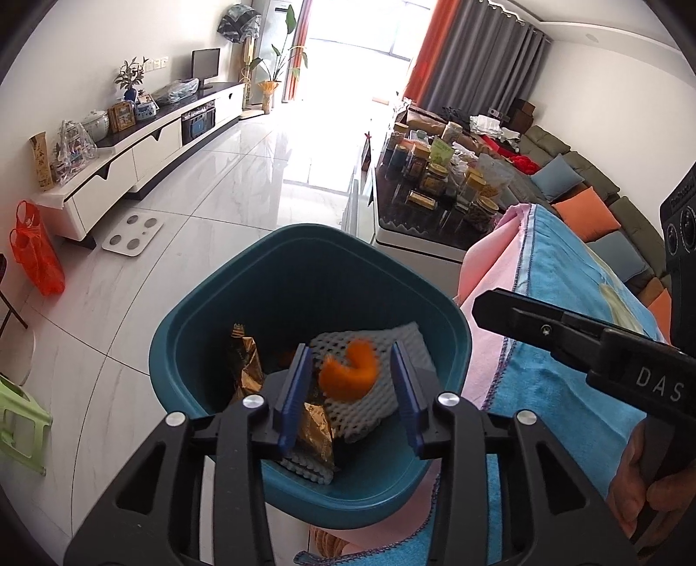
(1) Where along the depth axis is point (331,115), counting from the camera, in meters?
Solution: approx. 2.758 m
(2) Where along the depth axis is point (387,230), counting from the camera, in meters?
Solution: approx. 0.724 m
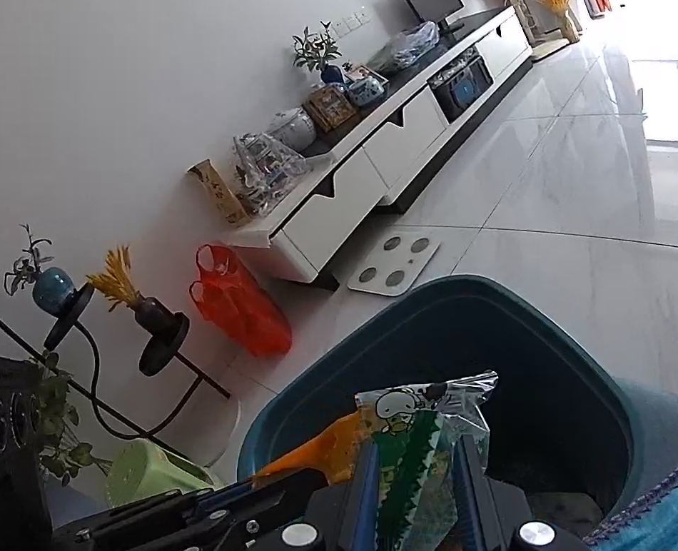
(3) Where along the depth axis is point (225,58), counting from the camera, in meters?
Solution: approx. 1.576 m
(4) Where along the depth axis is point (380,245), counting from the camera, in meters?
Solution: approx. 1.647 m
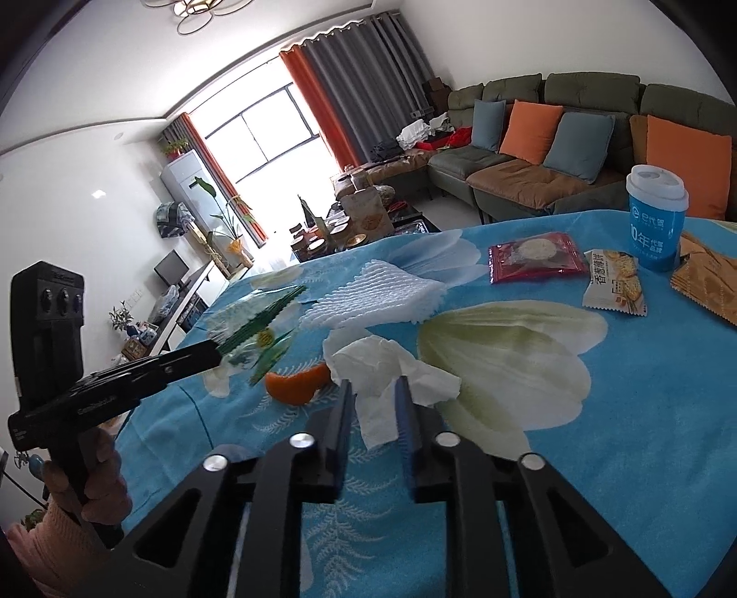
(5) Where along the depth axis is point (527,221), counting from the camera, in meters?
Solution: approx. 0.248 m
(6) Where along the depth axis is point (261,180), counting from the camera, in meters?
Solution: approx. 3.323 m
